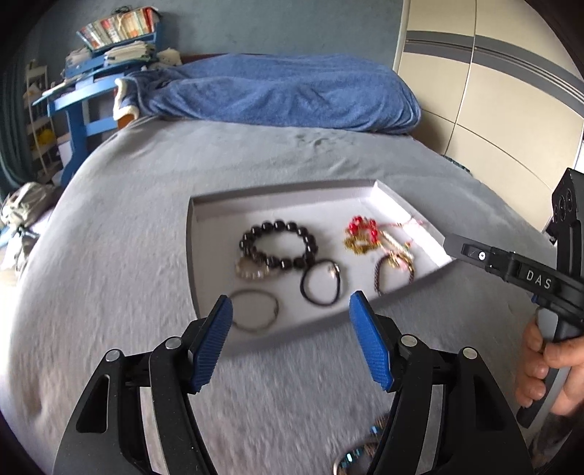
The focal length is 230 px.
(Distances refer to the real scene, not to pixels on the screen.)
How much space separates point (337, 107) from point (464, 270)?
841 millimetres

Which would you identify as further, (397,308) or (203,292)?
(397,308)

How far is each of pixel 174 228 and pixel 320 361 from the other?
0.227 metres

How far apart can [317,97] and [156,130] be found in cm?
65.7

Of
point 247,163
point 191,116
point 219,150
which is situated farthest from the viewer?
point 191,116

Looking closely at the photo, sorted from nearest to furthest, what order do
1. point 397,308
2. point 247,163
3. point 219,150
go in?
1. point 397,308
2. point 247,163
3. point 219,150

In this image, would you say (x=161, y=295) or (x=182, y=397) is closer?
(x=182, y=397)

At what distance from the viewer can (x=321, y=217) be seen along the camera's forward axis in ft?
1.004

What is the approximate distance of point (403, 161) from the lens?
0.612 meters

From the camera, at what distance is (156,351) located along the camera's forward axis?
2.46 inches

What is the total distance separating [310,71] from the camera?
0.857m

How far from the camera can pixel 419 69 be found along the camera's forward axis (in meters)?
1.206

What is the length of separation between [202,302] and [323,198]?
0.230 metres

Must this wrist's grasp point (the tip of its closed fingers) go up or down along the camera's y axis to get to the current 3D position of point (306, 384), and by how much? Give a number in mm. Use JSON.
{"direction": "down", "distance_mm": 73}

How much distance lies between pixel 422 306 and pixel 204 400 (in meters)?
0.226

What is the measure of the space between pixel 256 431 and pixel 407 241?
0.290 meters

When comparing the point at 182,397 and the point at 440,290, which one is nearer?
the point at 182,397

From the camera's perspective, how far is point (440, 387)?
5.39 inches

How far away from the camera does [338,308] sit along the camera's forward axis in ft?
0.658

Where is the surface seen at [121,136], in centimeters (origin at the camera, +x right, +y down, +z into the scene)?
(-48.9, -30.1, 45.4)

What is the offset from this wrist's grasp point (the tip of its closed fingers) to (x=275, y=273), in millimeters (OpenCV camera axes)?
(-16, -3, 95)

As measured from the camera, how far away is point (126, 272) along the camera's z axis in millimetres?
193

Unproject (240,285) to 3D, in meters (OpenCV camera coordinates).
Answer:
(-0.049, 0.041, 0.207)

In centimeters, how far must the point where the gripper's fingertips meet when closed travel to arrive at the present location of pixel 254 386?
7.7

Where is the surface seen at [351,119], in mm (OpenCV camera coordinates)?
(253, -518, 833)

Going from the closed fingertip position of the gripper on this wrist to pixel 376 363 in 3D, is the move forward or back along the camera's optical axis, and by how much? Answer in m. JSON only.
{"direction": "back", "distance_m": 0.057}

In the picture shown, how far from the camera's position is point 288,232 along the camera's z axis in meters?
0.275
